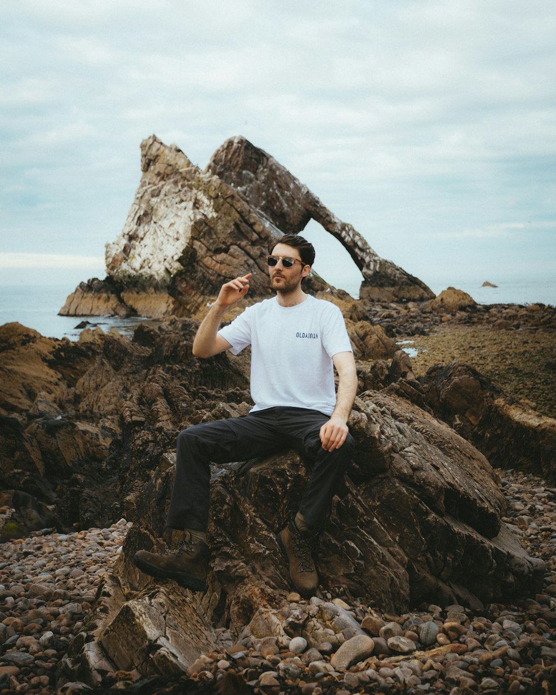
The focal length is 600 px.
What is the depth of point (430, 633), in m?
4.312
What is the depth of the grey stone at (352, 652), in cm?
397.3
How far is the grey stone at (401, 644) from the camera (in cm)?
412.1
